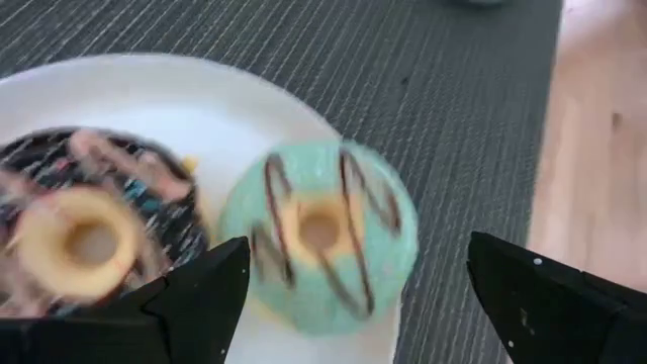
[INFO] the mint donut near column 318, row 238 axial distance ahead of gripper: 2.5 cm.
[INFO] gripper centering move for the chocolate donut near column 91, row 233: Left by 9.1 cm / up by 0.2 cm.
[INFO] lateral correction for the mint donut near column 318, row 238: Left by 1.3 cm.
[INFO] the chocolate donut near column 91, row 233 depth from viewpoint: 11.2 cm.
